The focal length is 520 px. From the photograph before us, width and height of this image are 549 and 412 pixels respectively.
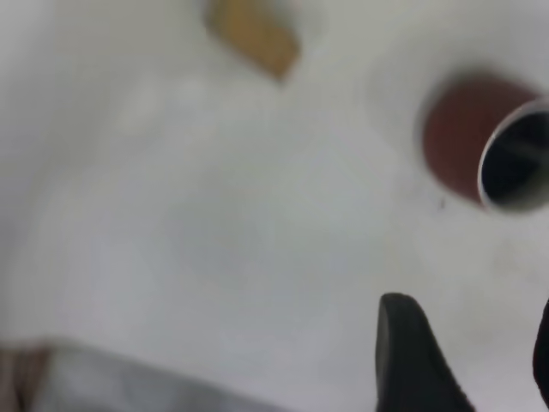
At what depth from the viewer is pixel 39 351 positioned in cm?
44.8

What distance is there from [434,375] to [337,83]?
34.4cm

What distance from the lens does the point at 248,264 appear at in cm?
45.7

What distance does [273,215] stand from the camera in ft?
1.455

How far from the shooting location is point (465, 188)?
0.396m

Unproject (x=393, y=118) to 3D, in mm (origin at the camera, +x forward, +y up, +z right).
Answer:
(430, 76, 92)

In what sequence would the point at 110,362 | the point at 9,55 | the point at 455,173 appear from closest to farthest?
the point at 9,55 → the point at 455,173 → the point at 110,362

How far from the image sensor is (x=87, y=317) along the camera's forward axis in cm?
44.5

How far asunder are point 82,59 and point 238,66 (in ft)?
0.352

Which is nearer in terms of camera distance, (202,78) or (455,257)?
(202,78)

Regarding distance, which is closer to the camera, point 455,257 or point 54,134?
point 54,134

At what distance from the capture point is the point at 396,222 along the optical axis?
471 mm

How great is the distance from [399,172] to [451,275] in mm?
126

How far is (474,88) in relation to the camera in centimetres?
42.9

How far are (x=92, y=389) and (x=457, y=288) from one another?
35.2 cm

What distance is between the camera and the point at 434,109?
0.434 meters

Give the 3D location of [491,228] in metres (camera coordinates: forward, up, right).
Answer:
(0.494, -0.015, 0.197)

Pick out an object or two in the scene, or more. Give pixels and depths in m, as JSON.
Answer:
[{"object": "block", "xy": [253, 34], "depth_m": 0.351}, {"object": "cup", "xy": [467, 141], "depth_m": 0.388}]
